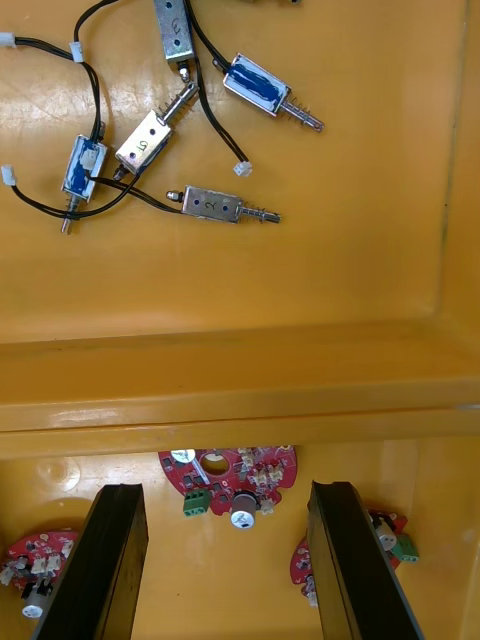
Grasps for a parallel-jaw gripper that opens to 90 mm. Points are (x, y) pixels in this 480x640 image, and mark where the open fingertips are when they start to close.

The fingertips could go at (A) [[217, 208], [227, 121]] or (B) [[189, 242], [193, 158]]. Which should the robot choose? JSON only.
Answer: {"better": "B", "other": "finger_hits_object"}

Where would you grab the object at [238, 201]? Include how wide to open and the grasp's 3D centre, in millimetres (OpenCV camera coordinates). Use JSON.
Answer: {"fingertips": [[208, 256], [215, 149]], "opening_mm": 57, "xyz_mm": [-10, -57, 213]}

